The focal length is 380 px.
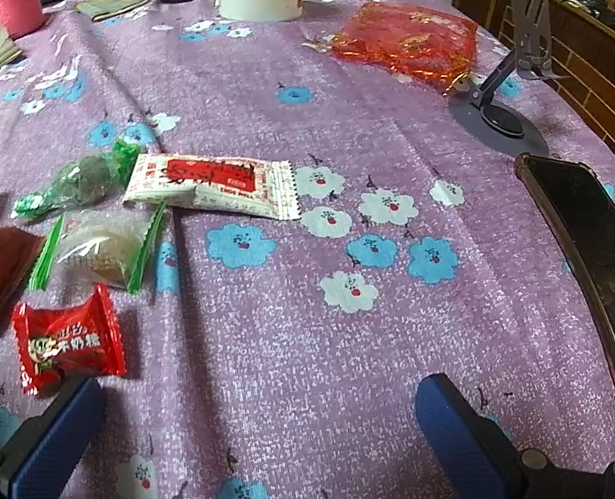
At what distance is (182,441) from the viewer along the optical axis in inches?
3.77

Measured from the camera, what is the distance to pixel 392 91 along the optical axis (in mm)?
237

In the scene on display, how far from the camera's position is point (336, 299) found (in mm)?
134

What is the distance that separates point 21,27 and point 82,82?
0.30 metres

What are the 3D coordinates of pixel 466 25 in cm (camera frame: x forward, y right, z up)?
(31.0, 16.9, 22.8)

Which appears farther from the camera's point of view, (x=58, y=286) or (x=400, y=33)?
(x=400, y=33)

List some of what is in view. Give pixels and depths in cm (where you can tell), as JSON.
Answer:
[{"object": "white pack", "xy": [214, 184], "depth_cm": 14.8}, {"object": "purple cloth", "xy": [385, 105], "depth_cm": 22.4}, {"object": "green twist", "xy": [79, 182], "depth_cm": 14.5}, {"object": "phone", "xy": [604, 276]}, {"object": "clear bag", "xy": [99, 252]}, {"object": "red candy", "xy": [68, 337], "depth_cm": 9.7}]

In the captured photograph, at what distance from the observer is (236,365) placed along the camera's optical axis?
0.377 ft

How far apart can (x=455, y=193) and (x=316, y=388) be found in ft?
0.40

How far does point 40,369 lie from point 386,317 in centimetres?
12.0

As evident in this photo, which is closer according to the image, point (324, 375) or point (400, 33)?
point (324, 375)

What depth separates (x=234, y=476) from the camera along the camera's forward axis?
0.300 ft

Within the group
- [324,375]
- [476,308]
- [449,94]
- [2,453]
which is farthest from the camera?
[449,94]

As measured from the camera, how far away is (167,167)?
0.15m

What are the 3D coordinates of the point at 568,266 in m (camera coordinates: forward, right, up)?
(0.157, 0.133, -0.006)

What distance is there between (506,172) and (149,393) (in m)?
0.21

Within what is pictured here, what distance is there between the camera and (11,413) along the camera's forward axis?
0.296ft

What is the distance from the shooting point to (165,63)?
0.24 m
